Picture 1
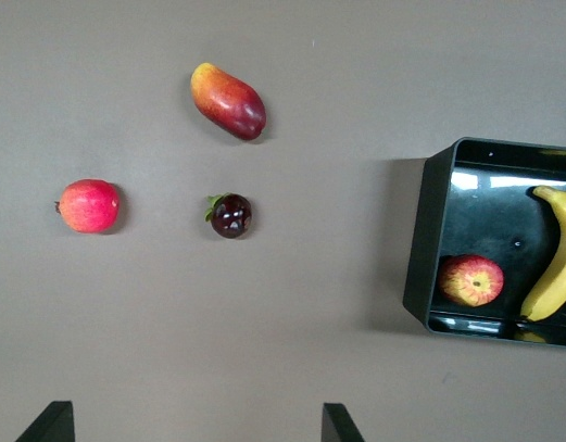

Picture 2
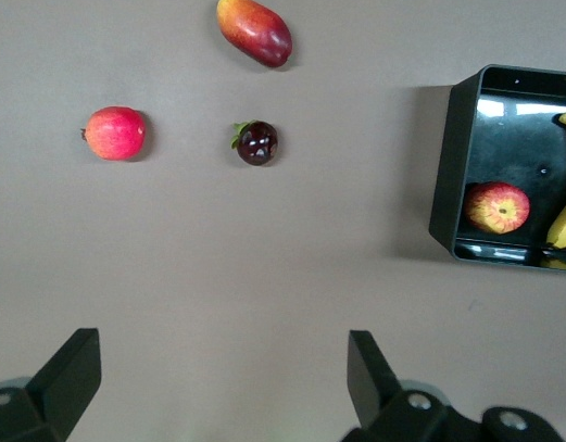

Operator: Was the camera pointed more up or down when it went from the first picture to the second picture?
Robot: Down.
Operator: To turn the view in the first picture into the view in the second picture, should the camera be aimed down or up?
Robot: Down.
